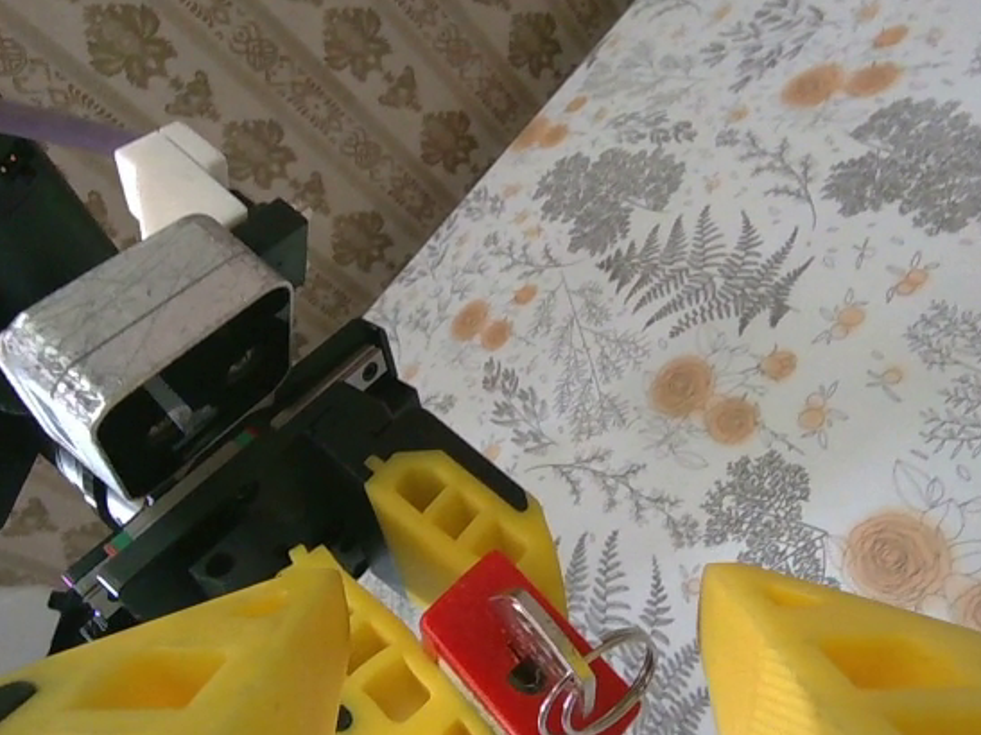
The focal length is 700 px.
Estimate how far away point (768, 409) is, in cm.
37.0
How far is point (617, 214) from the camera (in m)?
0.534
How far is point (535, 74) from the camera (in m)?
0.769
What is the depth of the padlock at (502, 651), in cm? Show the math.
Actual size ≈ 4.0 cm
Edges: (428, 610), (630, 721)
Size in the image = √((630 − 428)² + (721 − 610)²) = 230 px
Depth = focal length × actual size ÷ size in the image = 700 × 4.0 ÷ 230 = 12.2 cm
